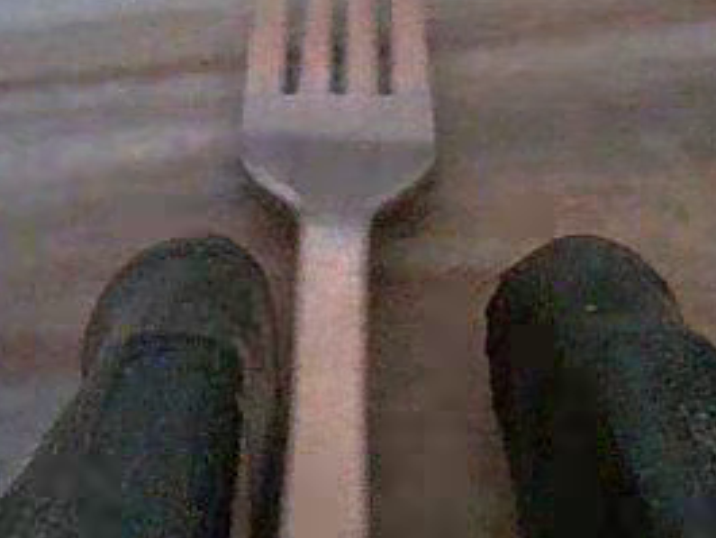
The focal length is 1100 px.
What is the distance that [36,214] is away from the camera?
121 mm

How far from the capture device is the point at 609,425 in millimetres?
75

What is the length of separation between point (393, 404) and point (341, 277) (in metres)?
0.014

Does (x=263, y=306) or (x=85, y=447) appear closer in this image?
(x=85, y=447)

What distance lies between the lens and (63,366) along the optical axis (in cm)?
10.7

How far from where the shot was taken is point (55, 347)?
0.109 meters

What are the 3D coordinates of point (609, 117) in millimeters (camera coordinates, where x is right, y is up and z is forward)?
(30, 18, 131)

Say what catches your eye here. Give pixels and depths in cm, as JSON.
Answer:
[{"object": "metal fork", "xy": [336, 131], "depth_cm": 12.3}]

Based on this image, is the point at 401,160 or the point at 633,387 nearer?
the point at 633,387

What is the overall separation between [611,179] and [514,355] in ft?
0.124

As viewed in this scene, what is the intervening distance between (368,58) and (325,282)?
36 millimetres

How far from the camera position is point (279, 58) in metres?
0.131

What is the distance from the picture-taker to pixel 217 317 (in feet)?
0.274

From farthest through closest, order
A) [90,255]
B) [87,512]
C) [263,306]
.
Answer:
[90,255] > [263,306] > [87,512]

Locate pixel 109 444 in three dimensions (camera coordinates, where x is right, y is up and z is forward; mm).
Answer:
(-16, -11, 69)

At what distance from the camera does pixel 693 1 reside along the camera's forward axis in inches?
5.67

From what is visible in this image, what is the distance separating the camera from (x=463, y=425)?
105 millimetres
